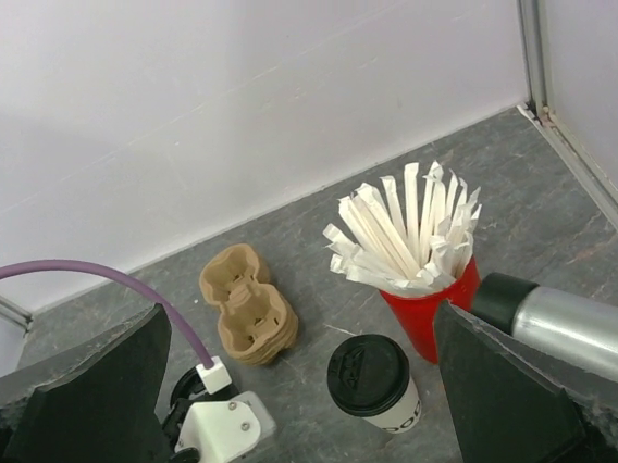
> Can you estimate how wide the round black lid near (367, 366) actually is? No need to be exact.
Approximately 9 centimetres.
